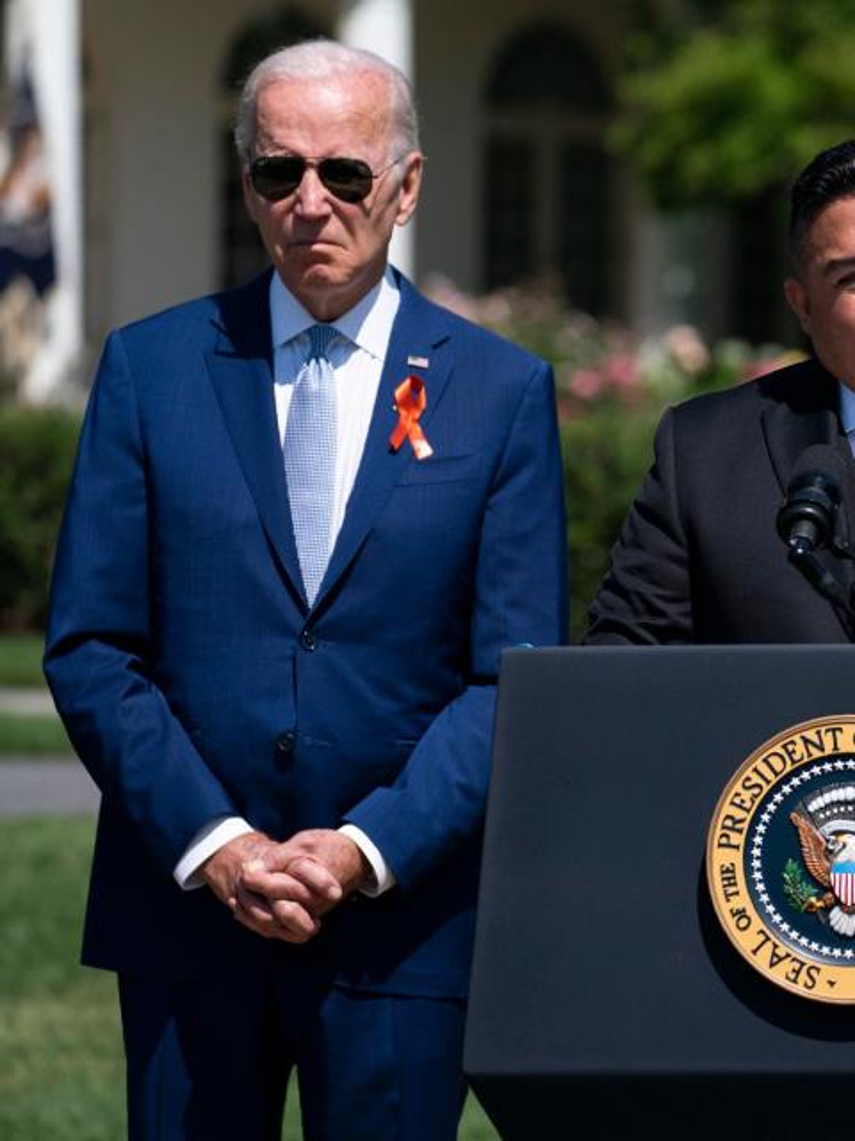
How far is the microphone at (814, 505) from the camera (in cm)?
661.3
